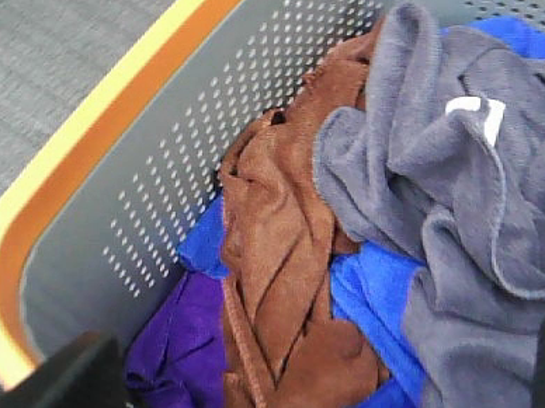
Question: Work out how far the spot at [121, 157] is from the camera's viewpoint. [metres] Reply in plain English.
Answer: The range from the camera to the spot at [121, 157] is 0.299 m.

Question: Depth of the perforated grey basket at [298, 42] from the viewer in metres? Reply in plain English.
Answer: Relative to the camera, the perforated grey basket at [298, 42] sits at a depth of 0.402 m.

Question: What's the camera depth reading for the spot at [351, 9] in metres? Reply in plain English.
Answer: The range from the camera to the spot at [351, 9] is 0.434 m.

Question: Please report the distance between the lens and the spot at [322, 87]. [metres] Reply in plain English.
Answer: Relative to the camera, the spot at [322, 87] sits at a depth of 0.421 m.

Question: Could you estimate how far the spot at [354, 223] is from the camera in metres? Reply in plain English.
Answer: In camera coordinates, the spot at [354, 223] has a depth of 0.373 m.

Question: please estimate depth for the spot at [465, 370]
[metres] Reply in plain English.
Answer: Measured from the camera, the spot at [465, 370] is 0.329 m away.

